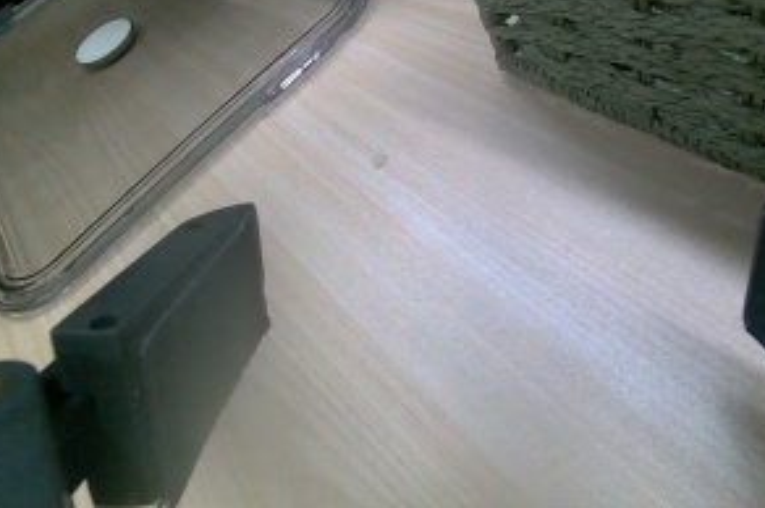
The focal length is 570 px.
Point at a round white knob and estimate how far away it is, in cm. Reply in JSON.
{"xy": [106, 43], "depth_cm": 31.7}
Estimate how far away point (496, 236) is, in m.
0.16
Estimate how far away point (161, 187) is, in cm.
22.7
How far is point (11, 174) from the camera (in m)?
0.28
